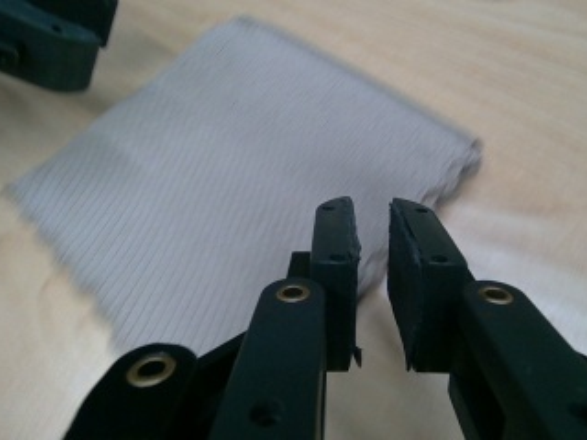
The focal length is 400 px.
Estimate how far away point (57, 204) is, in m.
0.150
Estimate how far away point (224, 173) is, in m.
0.152
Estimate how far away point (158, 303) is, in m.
0.128
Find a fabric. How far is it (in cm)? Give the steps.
Pixel: (169, 204)
Edge pixels: (99, 306), (380, 88)
Apparent size = √((380 − 99)² + (306 − 88)²) = 356 px
Real size ≈ 13.3 cm
Distance from the camera = focal length × real size / apparent size = 400 × 13.3 / 356 = 14.9 cm
